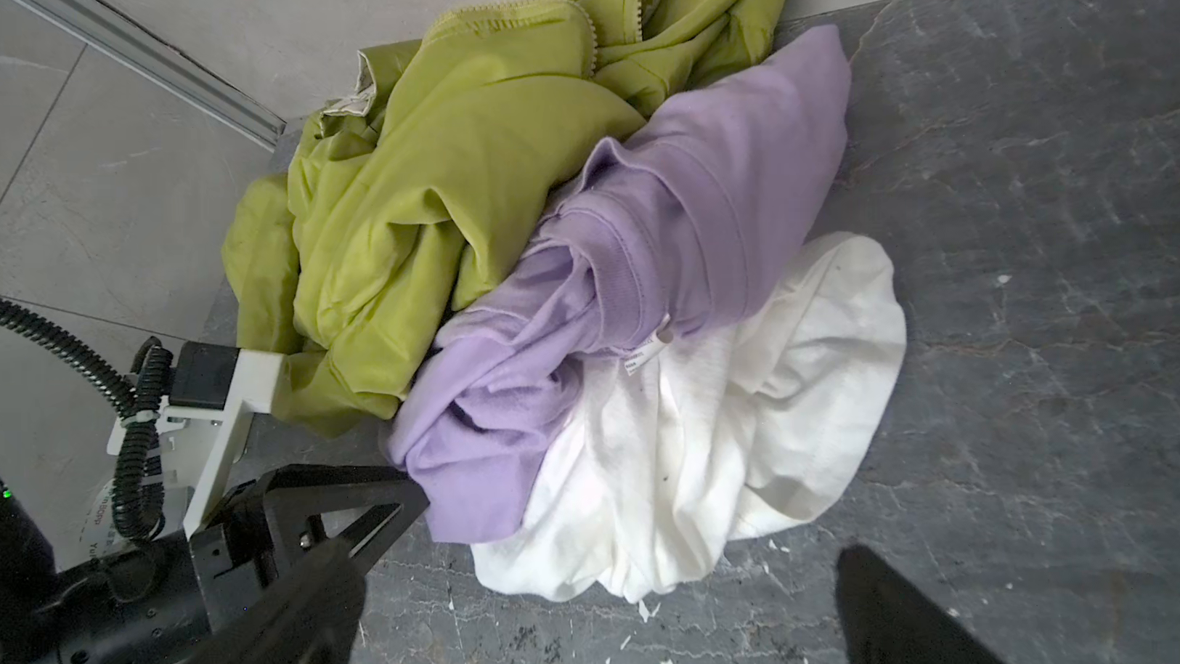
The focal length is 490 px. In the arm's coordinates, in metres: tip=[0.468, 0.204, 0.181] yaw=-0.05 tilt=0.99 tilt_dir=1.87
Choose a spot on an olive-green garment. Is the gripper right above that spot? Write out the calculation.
Olive-green garment: at (430, 163)
Going straight down, the gripper lands at: (756, 539)
Error right in the picture ≈ -0.085 m
Error up in the picture ≈ 0.134 m
Picture right, in the arm's axes = (cos(yaw), sin(yaw)) = (cos(-0.05), sin(-0.05)) = (0.999, -0.050)
Picture up, in the arm's axes = (-sin(yaw), cos(yaw)) = (0.050, 0.999)
Move = error right · picture right + error up · picture up = -0.085 · (0.999, -0.050) + 0.134 · (0.050, 0.999) = (-0.078, 0.138) m
Goal = tip + move = (0.468, 0.204) + (-0.078, 0.138) = (0.390, 0.342) m
Length of the move = √((-0.078)² + 0.138²) = 0.159 m
Lined up (within 0.02 m)? 0.159 ≥ 0.02, so no
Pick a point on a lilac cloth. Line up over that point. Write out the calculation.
Lilac cloth: at (677, 226)
Going straight down, the gripper lands at: (756, 539)
Error right in the picture ≈ 0.001 m
Error up in the picture ≈ 0.108 m
Picture right, in the arm's axes = (cos(yaw), sin(yaw)) = (cos(-0.05), sin(-0.05)) = (0.999, -0.050)
Picture up, in the arm's axes = (-sin(yaw), cos(yaw)) = (0.050, 0.999)
Move = error right · picture right + error up · picture up = 0.001 · (0.999, -0.050) + 0.108 · (0.050, 0.999) = (0.006, 0.108) m
Goal = tip + move = (0.468, 0.204) + (0.006, 0.108) = (0.474, 0.312) m
Length of the move = √(0.006² + 0.108²) = 0.108 m
Lined up to begin with (within 0.02 m)? 0.108 ≥ 0.02, so no
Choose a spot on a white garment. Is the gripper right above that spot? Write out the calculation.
White garment: at (710, 450)
Going straight down, the gripper lands at: (756, 539)
Error right in the picture ≈ -0.008 m
Error up in the picture ≈ 0.034 m
Picture right, in the arm's axes = (cos(yaw), sin(yaw)) = (cos(-0.05), sin(-0.05)) = (0.999, -0.050)
Picture up, in the arm's axes = (-sin(yaw), cos(yaw)) = (0.050, 0.999)
Move = error right · picture right + error up · picture up = -0.008 · (0.999, -0.050) + 0.034 · (0.050, 0.999) = (-0.006, 0.034) m
Goal = tip + move = (0.468, 0.204) + (-0.006, 0.034) = (0.462, 0.238) m
Length of the move = √((-0.006)² + 0.034²) = 0.035 m
Lined up (within 0.02 m)? 0.035 ≥ 0.02, so no
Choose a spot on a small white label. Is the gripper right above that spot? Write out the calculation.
Small white label: at (661, 338)
Going straight down, the gripper lands at: (756, 539)
Error right in the picture ≈ -0.011 m
Error up in the picture ≈ 0.069 m
Picture right, in the arm's axes = (cos(yaw), sin(yaw)) = (cos(-0.05), sin(-0.05)) = (0.999, -0.050)
Picture up, in the arm's axes = (-sin(yaw), cos(yaw)) = (0.050, 0.999)
Move = error right · picture right + error up · picture up = -0.011 · (0.999, -0.050) + 0.069 · (0.050, 0.999) = (-0.008, 0.069) m
Goal = tip + move = (0.468, 0.204) + (-0.008, 0.069) = (0.460, 0.273) m
Length of the move = √((-0.008)² + 0.069²) = 0.069 m
Lined up (within 0.02 m)? 0.069 ≥ 0.02, so no
